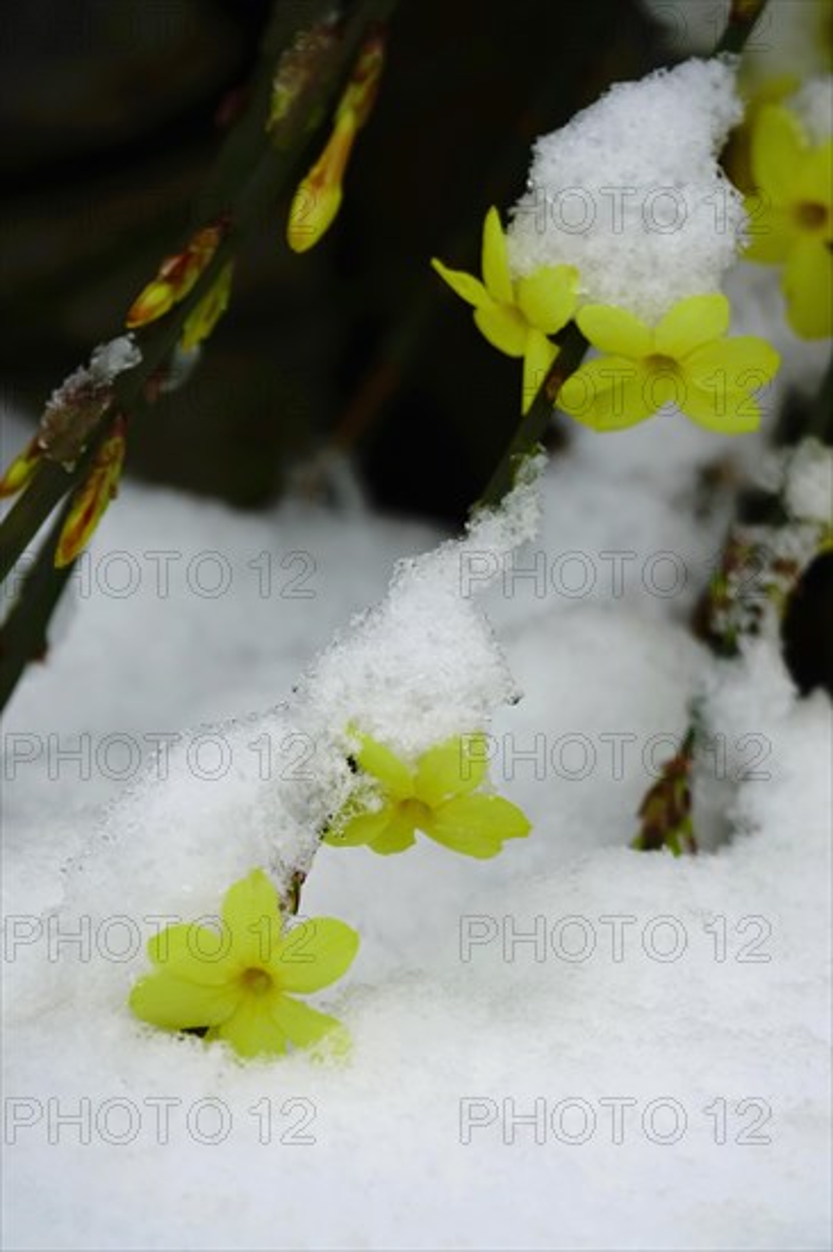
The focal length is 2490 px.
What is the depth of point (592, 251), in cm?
26.2
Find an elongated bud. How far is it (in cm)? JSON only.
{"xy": [335, 153], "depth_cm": 26.8}
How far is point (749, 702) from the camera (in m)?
0.309
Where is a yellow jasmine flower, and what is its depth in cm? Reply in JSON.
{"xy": [244, 975], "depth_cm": 24.8}
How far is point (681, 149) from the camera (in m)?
0.270
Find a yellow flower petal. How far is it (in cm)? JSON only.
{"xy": [183, 1002], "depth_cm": 25.0}
